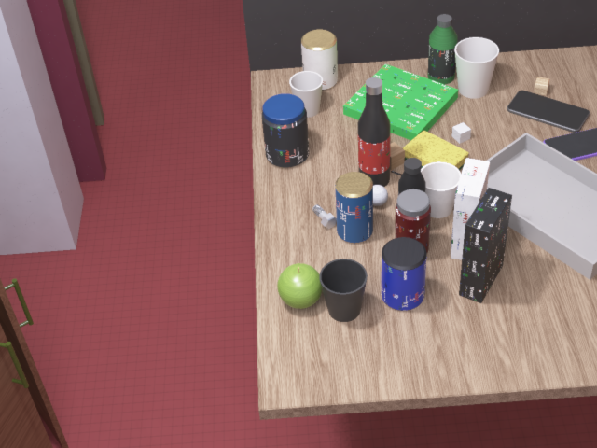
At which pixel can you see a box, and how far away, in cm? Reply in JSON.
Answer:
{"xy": [407, 101], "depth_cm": 203.3}

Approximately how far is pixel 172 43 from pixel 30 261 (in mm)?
1160

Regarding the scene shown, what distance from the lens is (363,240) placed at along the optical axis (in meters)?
1.784

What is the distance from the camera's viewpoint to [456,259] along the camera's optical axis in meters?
1.748

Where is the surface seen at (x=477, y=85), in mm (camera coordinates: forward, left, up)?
(2034, -367, 285)

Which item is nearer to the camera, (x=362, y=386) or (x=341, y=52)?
(x=362, y=386)

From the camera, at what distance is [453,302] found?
5.510 feet

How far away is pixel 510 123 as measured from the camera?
2.001m

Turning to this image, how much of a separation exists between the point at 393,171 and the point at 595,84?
50.7 centimetres

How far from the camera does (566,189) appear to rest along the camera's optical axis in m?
1.853

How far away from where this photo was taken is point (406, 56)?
2373 millimetres

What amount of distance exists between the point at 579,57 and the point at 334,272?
0.856 m

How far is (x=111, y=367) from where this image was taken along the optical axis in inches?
106.12

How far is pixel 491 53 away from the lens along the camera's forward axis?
6.706 ft

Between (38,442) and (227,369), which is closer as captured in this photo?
(38,442)

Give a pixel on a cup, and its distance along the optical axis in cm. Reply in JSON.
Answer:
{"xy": [343, 282], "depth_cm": 167.7}

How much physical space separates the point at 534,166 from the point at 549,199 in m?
0.092

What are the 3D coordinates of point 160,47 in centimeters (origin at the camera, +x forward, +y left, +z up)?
(375.1, 52.2, 67.0)

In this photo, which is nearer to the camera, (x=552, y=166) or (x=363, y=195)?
(x=363, y=195)
